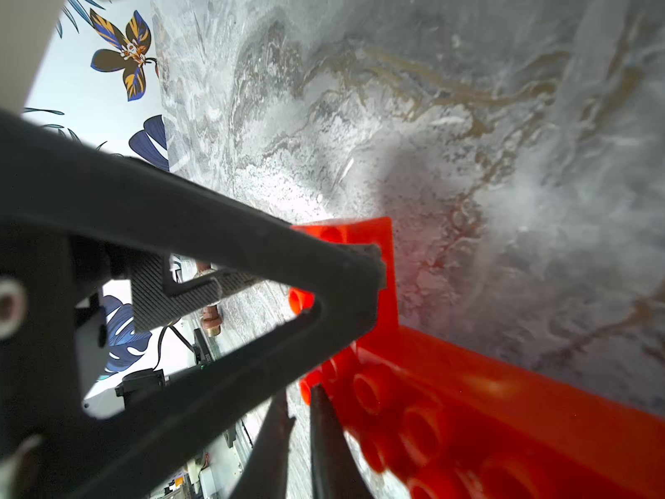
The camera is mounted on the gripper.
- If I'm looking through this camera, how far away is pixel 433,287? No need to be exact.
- ~4 inches
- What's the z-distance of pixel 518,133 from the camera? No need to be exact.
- ~3 inches
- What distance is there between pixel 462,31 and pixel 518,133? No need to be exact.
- ~1 inch
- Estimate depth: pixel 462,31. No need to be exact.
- ~3 inches
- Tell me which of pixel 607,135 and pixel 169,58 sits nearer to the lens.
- pixel 607,135
